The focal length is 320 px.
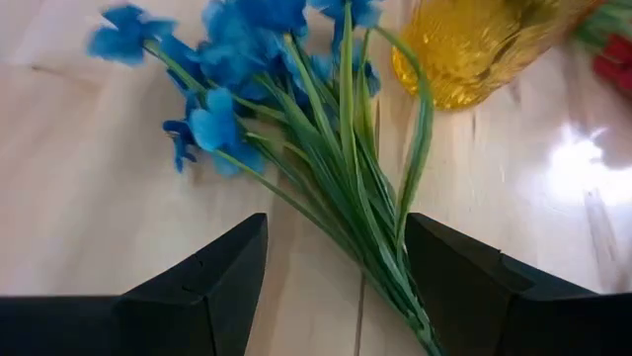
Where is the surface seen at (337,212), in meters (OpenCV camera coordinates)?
(0.010, 0.015, 0.135)

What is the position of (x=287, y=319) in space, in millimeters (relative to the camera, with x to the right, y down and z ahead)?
(-10, 57, 125)

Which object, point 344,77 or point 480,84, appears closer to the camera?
point 344,77

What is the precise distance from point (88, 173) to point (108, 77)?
1.81 inches

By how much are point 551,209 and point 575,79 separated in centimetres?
9.5

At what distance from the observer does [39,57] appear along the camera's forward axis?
141 mm

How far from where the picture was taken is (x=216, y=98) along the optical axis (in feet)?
0.410

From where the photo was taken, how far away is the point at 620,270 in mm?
162

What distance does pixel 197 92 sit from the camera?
0.134 metres

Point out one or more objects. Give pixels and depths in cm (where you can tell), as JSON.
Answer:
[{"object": "blue sprig", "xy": [237, 89]}, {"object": "yellow vase", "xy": [474, 59], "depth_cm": 14.4}]

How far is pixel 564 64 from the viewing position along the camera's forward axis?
0.666ft

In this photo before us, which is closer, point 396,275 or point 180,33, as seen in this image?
point 396,275

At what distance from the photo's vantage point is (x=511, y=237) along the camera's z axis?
0.156 m

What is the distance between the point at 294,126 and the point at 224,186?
40 millimetres

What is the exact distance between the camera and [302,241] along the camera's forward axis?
136 millimetres

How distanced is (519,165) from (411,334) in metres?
0.108

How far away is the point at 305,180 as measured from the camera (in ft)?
0.470

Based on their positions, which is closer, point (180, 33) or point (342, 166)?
point (342, 166)
